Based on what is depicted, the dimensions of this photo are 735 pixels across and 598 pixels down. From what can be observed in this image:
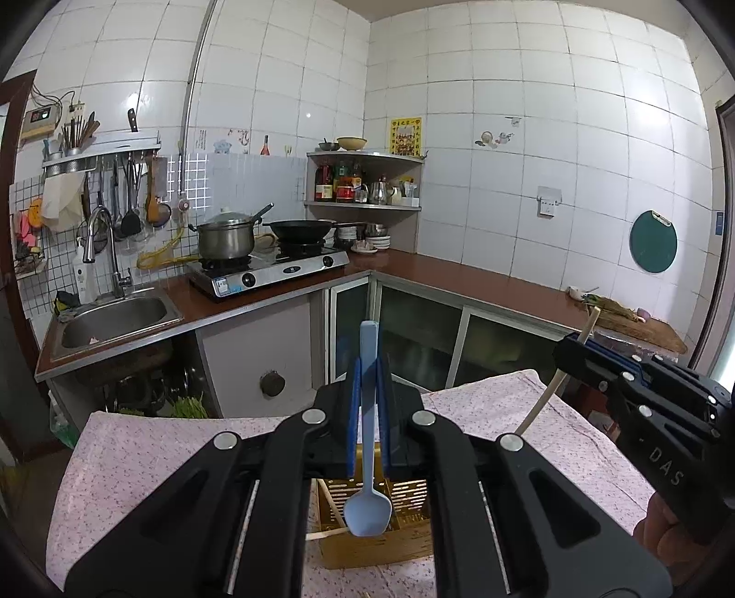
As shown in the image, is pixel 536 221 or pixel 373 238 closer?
pixel 536 221

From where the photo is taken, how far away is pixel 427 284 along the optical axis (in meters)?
1.295

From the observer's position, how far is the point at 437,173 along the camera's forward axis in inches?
66.61

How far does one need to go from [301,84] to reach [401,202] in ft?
3.383

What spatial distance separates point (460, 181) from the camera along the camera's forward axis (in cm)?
161.7

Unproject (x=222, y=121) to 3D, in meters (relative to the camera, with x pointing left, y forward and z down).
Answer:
(0.749, 1.123, -0.892)

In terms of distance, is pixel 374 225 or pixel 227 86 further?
pixel 374 225

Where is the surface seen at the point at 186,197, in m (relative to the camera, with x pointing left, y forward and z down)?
(0.866, 1.103, -0.468)

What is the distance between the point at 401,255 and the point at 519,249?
2.526 ft

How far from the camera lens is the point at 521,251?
1491mm

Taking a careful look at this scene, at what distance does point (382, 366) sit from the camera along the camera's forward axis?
0.107 meters

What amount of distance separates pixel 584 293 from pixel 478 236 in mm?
737

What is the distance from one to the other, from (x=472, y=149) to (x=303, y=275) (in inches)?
49.85

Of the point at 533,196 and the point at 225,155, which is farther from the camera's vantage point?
the point at 533,196

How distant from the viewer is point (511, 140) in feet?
4.378

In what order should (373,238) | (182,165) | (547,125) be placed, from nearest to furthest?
(182,165)
(547,125)
(373,238)

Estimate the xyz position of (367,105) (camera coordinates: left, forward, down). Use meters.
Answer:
(-0.004, 1.854, -1.473)

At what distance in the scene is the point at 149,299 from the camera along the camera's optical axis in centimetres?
88.1

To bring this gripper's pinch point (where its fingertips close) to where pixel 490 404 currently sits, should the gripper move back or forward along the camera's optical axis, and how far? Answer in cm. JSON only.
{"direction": "forward", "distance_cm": 41.3}

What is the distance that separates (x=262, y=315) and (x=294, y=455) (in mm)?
1092

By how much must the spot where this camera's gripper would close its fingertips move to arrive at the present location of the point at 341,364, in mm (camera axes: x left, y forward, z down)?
(143, 1389, 344)

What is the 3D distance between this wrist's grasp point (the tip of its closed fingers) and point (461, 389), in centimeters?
54.5

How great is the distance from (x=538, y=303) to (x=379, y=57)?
6.868 ft

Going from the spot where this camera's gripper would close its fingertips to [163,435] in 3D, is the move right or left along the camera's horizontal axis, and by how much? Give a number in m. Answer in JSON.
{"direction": "left", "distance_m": 0.365}

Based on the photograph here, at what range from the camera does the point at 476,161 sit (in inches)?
59.58

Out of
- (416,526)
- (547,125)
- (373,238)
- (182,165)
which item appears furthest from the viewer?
(373,238)

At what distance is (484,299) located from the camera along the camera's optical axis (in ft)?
3.804
